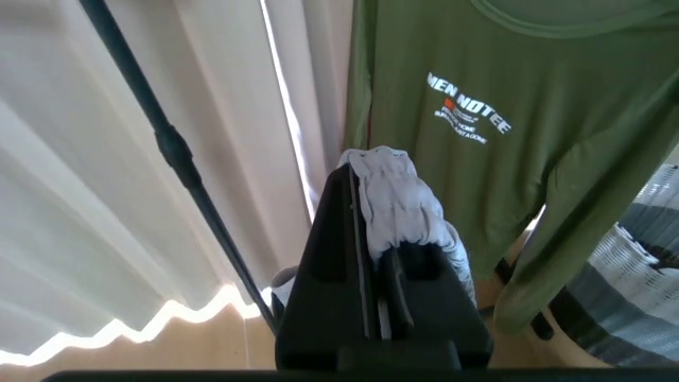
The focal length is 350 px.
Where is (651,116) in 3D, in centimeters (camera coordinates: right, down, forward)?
(32.3, -7.3, 34.7)

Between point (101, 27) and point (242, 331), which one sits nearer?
point (101, 27)

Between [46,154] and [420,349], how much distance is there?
0.719 metres

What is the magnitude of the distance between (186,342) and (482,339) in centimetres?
123.8

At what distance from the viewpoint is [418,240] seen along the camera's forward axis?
91 millimetres

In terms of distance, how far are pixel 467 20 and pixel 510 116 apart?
5.32 inches

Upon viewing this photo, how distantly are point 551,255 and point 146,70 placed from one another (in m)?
0.687

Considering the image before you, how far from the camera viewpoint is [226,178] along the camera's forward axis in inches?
30.23

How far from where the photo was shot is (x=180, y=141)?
1.423ft

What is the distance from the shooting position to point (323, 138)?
66.9 centimetres

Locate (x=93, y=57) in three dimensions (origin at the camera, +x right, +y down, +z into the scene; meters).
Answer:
(-0.362, -0.199, 0.526)

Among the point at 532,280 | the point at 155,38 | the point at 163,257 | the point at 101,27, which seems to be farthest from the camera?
the point at 163,257

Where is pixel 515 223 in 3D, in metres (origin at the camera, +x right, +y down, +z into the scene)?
(0.293, 0.055, 0.557)

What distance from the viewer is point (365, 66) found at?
0.564m

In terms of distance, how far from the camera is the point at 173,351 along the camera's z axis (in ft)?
3.580

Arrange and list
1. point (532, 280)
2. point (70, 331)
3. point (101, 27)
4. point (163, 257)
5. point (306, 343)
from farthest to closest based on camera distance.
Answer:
point (70, 331), point (163, 257), point (532, 280), point (101, 27), point (306, 343)

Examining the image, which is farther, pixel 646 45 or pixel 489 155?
pixel 489 155

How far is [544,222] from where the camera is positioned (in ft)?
1.630

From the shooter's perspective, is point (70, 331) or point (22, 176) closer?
point (22, 176)

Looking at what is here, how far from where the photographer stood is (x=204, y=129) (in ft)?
2.162

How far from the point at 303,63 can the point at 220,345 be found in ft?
3.050

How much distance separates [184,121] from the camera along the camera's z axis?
619 mm

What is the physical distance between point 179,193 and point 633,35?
78.6cm
